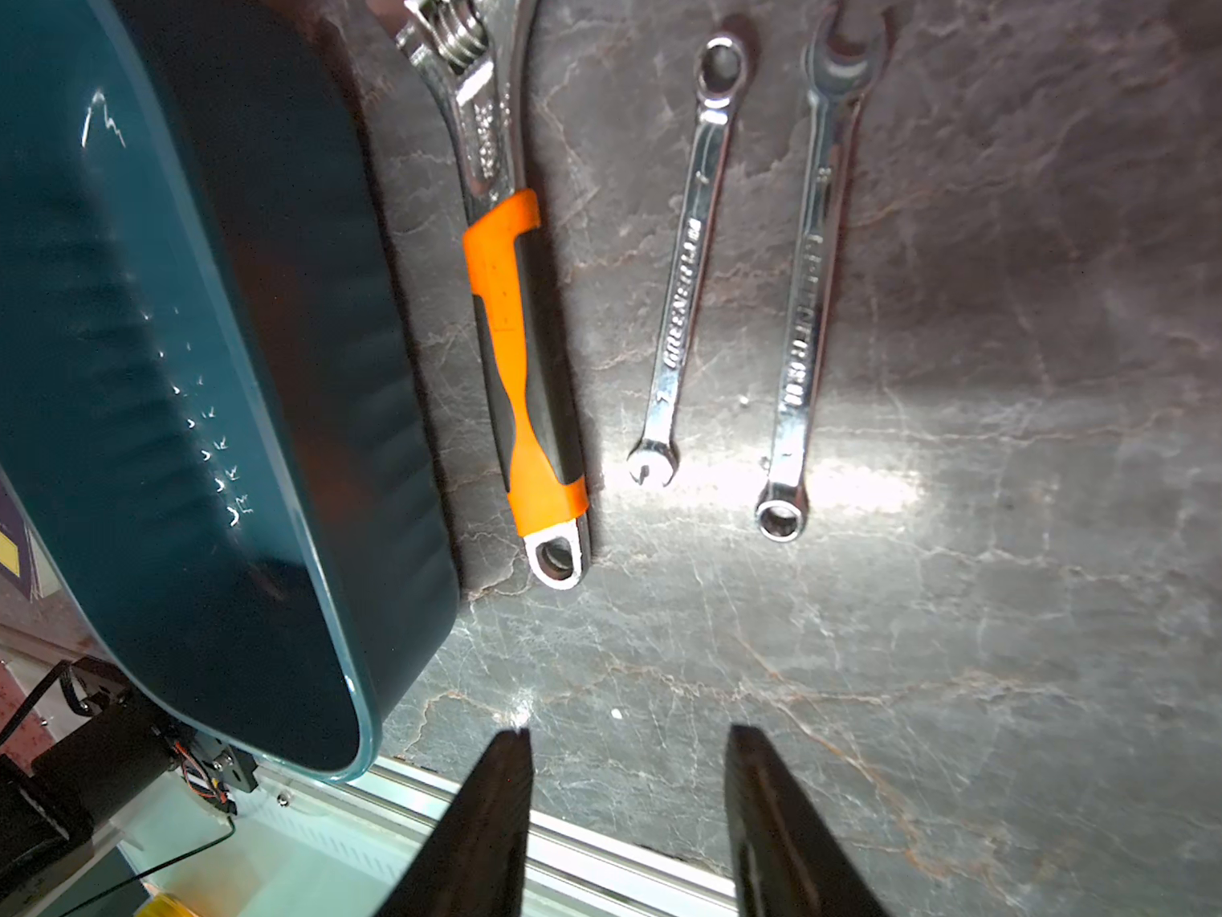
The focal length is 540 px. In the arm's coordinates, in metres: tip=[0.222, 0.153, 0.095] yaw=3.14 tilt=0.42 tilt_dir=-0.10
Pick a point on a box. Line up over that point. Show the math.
Box: at (151, 316)
Spot straight below the gripper: (738, 519)
Gap right in the picture ≈ -0.257 m
Gap up in the picture ≈ 0.040 m
Picture right, in the arm's axes = (cos(yaw), sin(yaw)) = (cos(3.14), sin(3.14)) = (-1.000, 0.002)
Picture up, in the arm's axes = (-sin(yaw), cos(yaw)) = (-0.002, -1.000)
Move = gap right × picture right + gap up × picture up = -0.257 × (-1.000, 0.002) + 0.040 × (-0.002, -1.000) = (0.257, -0.041) m
Target = tip + move = (0.222, 0.153) + (0.257, -0.041) = (0.479, 0.112) m
Length of the move = √(0.257² + (-0.041)²) = 0.260 m
Already lined up (within 0.02 m)? 0.260 ≥ 0.02, so no
